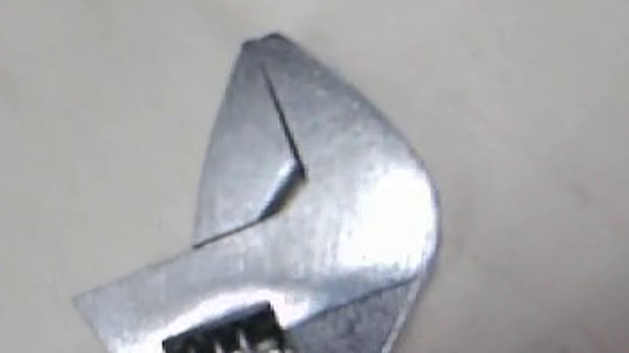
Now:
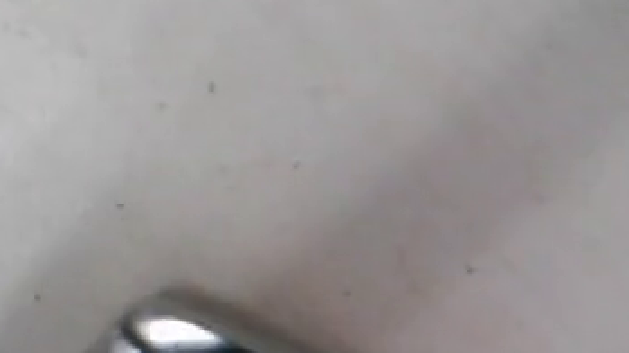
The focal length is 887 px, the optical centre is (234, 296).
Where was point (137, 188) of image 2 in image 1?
out of view
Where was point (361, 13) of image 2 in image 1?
out of view
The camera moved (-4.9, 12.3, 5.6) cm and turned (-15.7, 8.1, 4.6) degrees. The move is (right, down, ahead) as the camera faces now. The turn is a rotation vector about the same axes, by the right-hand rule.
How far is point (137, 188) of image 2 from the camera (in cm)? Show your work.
In image 1: out of view, so can't triangulate
Depth by eye ~ 11.0 cm
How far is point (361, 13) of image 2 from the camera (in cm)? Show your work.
In image 1: out of view, so can't triangulate
Depth by eye ~ 10.2 cm
